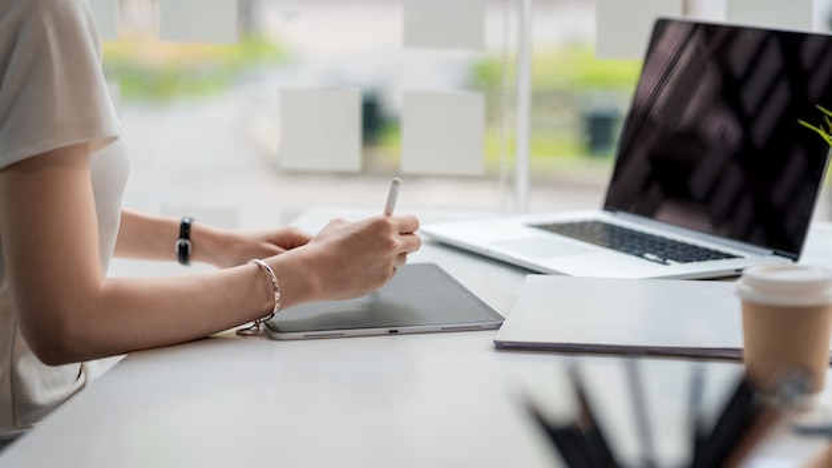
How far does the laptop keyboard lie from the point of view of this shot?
1.86 meters
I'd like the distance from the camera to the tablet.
1.57 meters
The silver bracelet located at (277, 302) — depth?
1.49 meters
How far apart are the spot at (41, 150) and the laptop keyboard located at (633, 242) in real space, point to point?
0.72 meters
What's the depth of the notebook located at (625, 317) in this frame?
1.50 meters
